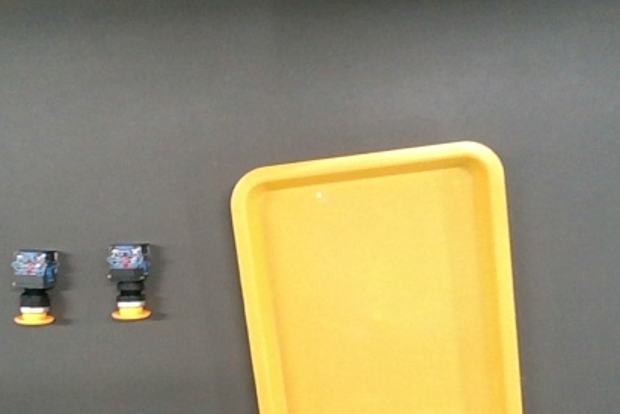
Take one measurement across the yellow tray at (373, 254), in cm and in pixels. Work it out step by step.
Physical size ≈ 26.4 cm
Edges: (248, 327), (513, 302)
Size in the image = √((513 − 248)² + (327 − 302)²) = 266 px
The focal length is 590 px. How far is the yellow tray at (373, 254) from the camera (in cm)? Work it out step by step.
Depth = focal length × physical size / size in the image = 590 × 26.4 / 266 = 58.6 cm
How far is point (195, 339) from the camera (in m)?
0.63
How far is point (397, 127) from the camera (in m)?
0.58
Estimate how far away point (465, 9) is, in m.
0.56
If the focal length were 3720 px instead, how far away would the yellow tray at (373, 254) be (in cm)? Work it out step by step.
Depth = focal length × physical size / size in the image = 3720 × 26.4 / 266 = 369.2 cm
